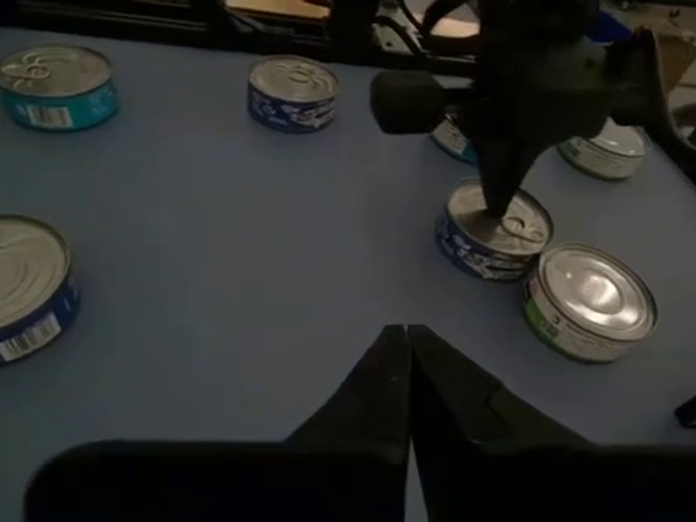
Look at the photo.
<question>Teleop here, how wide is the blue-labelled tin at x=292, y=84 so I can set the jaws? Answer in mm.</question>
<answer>about 77 mm</answer>
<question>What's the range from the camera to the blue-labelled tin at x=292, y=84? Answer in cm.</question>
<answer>about 43.3 cm</answer>
